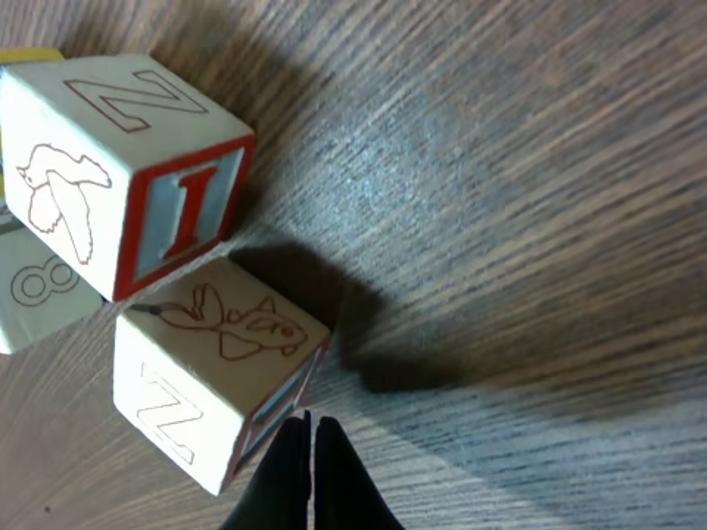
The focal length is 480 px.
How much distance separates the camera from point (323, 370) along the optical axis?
0.11m

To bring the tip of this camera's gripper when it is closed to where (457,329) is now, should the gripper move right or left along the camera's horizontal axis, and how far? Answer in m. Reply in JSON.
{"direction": "right", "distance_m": 0.026}

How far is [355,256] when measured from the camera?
8.9cm

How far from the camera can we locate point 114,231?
7.1 cm

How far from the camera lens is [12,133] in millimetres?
73

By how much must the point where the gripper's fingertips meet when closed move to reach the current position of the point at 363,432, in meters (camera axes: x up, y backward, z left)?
(-0.003, -0.013, -0.010)

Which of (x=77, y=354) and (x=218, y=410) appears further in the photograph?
(x=77, y=354)

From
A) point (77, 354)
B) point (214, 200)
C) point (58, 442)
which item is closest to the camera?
point (214, 200)

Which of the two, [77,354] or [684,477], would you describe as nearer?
[684,477]

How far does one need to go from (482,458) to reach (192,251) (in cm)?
7.0

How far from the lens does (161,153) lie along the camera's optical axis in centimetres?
6.9

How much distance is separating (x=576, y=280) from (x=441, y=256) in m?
0.02

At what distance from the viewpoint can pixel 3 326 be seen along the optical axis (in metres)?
0.11

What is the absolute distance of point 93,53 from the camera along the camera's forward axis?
99mm

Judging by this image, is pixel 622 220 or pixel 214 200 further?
pixel 214 200

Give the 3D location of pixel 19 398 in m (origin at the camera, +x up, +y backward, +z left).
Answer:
(-0.065, -0.216, 0.161)

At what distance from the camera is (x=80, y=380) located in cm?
17.2

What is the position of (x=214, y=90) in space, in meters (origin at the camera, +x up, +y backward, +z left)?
(0.033, -0.088, 0.026)

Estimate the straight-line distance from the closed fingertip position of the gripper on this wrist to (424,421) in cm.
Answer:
2.3

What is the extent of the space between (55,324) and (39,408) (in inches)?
4.63

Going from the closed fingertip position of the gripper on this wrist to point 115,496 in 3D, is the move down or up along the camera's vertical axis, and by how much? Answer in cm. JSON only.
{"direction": "down", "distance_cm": 6.9}

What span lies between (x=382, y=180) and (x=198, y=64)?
0.04 meters

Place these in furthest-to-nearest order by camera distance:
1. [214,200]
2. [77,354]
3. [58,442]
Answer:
[58,442], [77,354], [214,200]

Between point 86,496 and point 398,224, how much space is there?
0.24 meters

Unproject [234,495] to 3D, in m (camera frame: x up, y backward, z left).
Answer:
(-0.074, -0.149, 0.038)

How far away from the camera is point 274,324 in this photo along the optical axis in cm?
9.2

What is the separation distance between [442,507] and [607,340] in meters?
0.06
